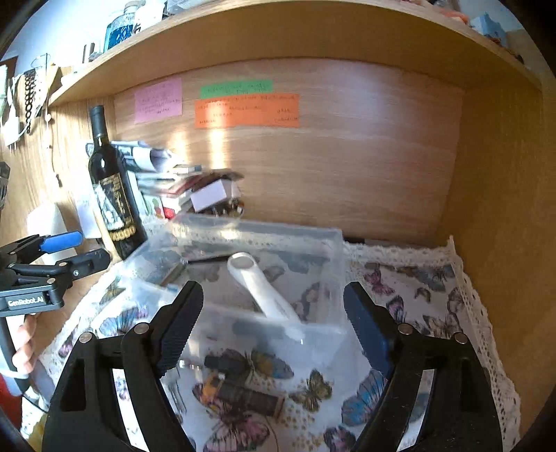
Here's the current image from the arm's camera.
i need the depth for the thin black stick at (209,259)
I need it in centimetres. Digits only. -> 33.5
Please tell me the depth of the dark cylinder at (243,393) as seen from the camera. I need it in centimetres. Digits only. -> 15.9
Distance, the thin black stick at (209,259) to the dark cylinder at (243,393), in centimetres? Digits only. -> 21.9
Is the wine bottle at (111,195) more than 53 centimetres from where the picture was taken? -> No.
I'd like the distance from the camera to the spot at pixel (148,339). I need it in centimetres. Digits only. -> 6.1
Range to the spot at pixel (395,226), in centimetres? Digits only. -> 38.5
